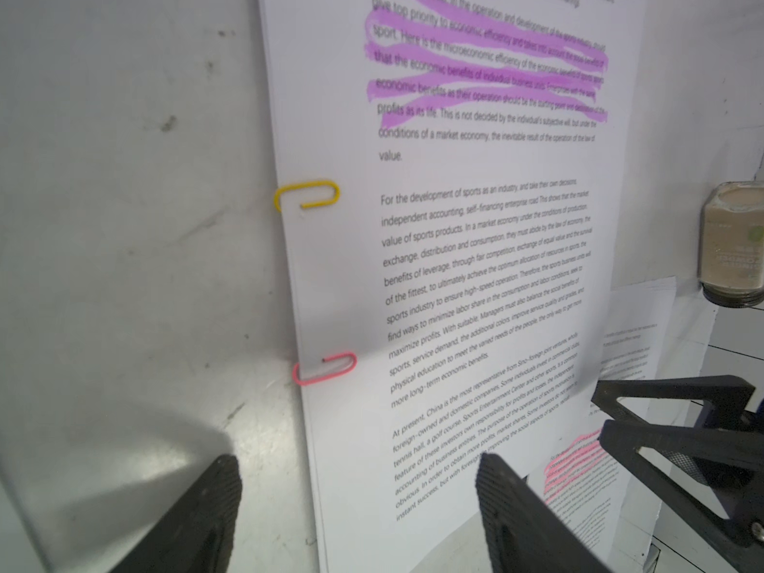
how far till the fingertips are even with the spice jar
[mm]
204 millimeters

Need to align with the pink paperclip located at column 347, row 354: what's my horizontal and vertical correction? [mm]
left by 1 millimeter / up by 17 millimeters

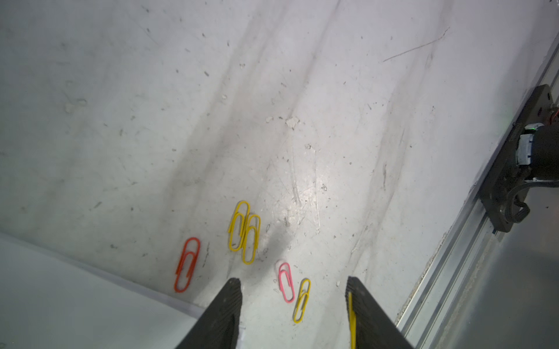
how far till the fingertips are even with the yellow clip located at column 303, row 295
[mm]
23 millimeters

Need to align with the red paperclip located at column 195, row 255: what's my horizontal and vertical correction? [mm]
left by 51 millimeters / up by 5 millimeters

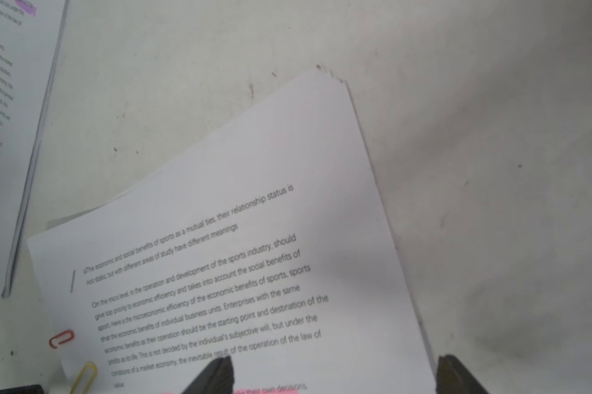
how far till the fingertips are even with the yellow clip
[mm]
59 millimeters

